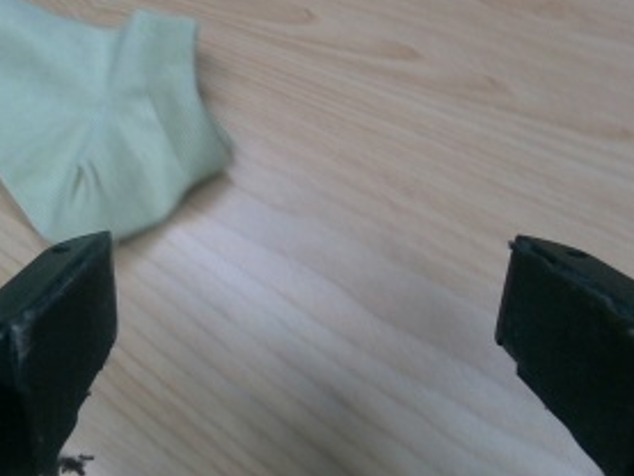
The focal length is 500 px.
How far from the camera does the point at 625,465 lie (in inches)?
2.91

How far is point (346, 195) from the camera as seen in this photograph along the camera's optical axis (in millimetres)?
176

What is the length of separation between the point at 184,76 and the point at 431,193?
0.319 feet

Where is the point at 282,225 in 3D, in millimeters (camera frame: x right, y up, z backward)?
(-12, 4, -168)

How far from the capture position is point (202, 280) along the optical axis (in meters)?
0.155

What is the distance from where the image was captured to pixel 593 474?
0.448ft

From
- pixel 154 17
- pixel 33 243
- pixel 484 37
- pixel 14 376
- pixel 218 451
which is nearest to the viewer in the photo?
pixel 14 376

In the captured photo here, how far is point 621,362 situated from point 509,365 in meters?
0.080

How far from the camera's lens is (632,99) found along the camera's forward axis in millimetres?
210

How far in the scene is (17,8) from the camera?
7.58 inches

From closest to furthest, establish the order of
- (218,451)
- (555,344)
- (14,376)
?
(14,376)
(555,344)
(218,451)

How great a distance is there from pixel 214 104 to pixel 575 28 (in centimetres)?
16.2

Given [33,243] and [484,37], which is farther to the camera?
[484,37]

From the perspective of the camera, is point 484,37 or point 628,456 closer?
point 628,456

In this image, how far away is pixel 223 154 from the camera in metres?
0.171

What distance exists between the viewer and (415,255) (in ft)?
0.545

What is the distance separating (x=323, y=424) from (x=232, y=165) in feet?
0.310

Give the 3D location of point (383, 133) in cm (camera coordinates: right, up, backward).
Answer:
(2.4, 3.9, -19.2)

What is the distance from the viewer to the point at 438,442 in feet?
0.449

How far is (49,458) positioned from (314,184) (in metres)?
0.128

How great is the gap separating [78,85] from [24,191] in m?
0.046

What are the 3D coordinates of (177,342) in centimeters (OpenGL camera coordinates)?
(-4.2, -3.1, -14.5)

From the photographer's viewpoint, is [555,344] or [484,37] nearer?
[555,344]
